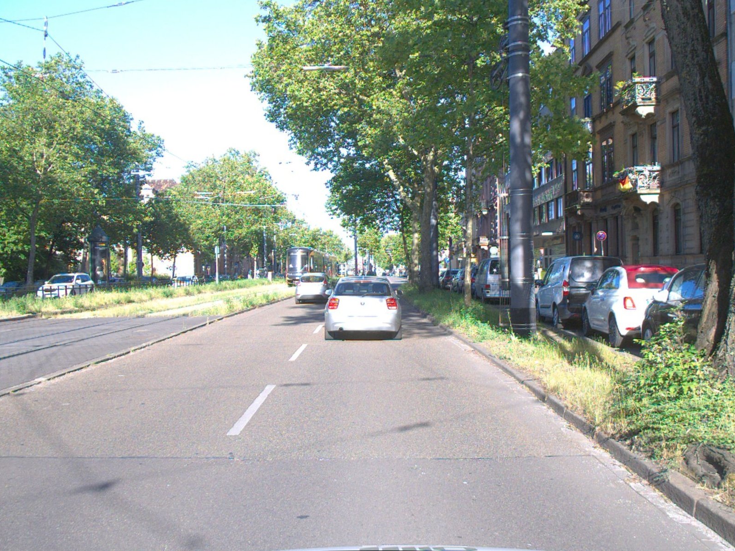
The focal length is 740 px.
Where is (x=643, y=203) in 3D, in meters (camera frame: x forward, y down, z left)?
(34.12, -3.19, -12.80)

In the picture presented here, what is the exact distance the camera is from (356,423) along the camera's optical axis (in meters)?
7.62

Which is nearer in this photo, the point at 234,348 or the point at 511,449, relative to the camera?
the point at 511,449

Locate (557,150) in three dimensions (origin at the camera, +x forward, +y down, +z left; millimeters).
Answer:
(21163, -3422, -5458)

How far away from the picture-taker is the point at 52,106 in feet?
169

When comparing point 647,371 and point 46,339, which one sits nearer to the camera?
point 647,371

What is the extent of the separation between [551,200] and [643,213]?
62.7 feet

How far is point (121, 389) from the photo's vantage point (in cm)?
1013

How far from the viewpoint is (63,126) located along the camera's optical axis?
5283 centimetres

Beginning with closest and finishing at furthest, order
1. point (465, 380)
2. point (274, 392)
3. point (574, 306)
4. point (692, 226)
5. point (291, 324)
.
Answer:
point (274, 392), point (465, 380), point (574, 306), point (291, 324), point (692, 226)

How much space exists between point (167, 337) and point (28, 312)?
1079cm

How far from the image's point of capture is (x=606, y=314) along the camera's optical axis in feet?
47.5

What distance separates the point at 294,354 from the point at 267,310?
50.6 ft

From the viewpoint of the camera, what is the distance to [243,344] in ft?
52.4

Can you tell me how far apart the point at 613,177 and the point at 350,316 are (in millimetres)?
23210

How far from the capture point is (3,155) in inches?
1995

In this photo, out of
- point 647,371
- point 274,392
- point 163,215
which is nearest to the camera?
point 647,371

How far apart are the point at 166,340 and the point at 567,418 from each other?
38.3 feet

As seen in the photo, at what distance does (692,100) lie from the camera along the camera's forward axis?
670 cm

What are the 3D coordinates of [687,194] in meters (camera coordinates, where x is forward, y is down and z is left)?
(29.41, -3.08, -12.79)

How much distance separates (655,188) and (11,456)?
30057 mm

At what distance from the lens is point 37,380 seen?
35.2 feet
